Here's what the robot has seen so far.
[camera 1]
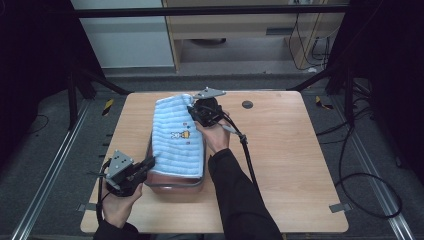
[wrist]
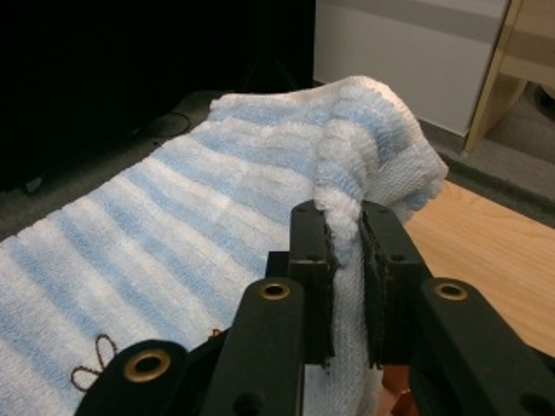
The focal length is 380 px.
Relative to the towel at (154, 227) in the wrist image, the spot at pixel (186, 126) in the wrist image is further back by 56.6 inches.
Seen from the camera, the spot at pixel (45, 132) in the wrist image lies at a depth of 49.7 inches.
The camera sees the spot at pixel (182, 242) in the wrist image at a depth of 5.6 inches.
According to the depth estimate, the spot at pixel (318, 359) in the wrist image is 3.1 inches from the camera.
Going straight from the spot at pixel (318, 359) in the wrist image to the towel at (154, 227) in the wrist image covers 3.9 inches.
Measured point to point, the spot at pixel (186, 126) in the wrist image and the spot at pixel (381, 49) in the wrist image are 32.7 inches apart.
